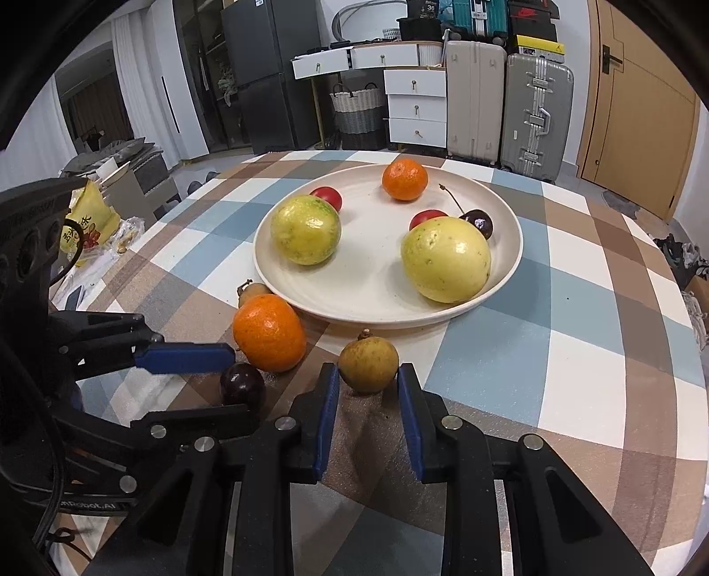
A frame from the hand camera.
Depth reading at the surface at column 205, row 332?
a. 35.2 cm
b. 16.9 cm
b.
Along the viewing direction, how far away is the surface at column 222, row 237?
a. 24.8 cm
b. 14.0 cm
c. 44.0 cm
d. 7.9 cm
a.
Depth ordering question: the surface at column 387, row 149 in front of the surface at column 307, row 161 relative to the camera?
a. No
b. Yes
a.
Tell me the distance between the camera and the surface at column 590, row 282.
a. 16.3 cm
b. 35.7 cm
a.
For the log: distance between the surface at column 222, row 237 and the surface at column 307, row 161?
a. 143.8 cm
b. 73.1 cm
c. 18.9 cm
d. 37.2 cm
c.
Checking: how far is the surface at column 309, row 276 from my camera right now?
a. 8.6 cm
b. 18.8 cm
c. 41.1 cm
b.
